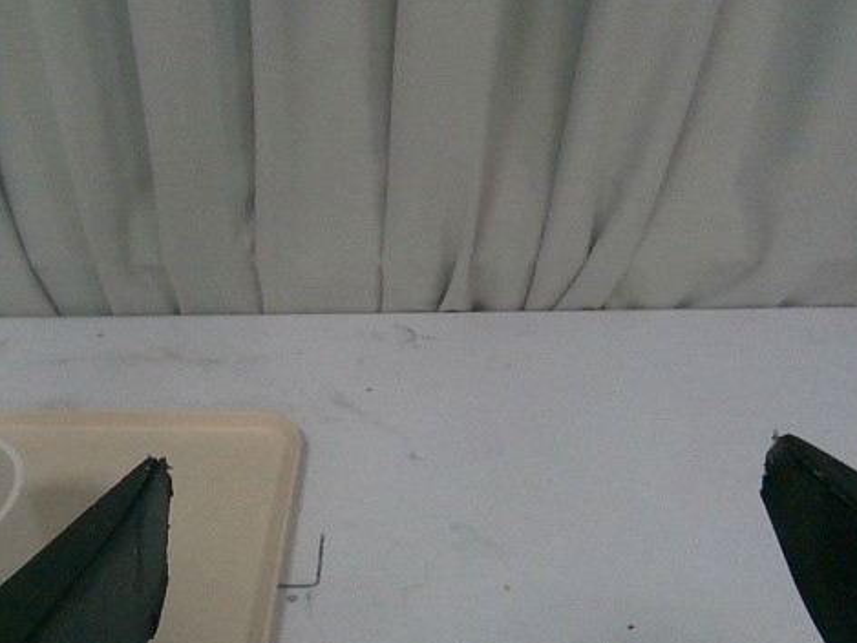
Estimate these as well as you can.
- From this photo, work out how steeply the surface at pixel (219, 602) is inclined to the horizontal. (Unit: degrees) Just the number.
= 2
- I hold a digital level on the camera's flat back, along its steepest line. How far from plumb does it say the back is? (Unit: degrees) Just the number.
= 32
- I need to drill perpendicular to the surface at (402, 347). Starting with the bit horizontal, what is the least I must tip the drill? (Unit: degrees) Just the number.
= 90
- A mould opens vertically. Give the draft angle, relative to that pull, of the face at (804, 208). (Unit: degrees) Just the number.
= 9
